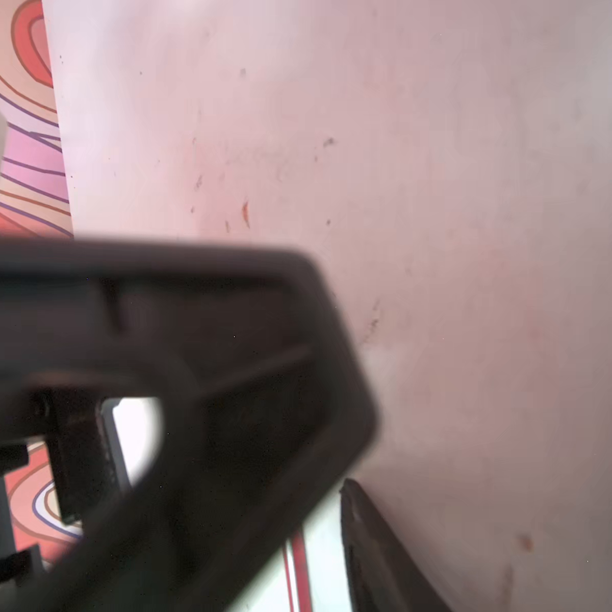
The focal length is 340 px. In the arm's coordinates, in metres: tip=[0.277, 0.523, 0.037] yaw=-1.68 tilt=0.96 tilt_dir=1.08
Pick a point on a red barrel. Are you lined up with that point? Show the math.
Red barrel: at (296, 571)
Where the gripper would land if it went straight down: (320, 473)
Offset right in the picture ≈ -0.011 m
Offset up in the picture ≈ -0.041 m
Picture right, in the arm's axes = (cos(yaw), sin(yaw)) = (cos(-1.68), sin(-1.68)) = (-0.109, -0.994)
Picture up, in the arm's axes = (-sin(yaw), cos(yaw)) = (0.994, -0.109)
Move = offset right · picture right + offset up · picture up = -0.011 · (-0.109, -0.994) + (-0.041) · (0.994, -0.109) = (-0.040, 0.015) m
Goal = tip + move = (0.277, 0.523) + (-0.040, 0.015) = (0.237, 0.538) m
Distance to move = √((-0.040)² + 0.015²) = 0.043 m
Lined up (within 0.02 m)? 0.043 ≥ 0.02, so no
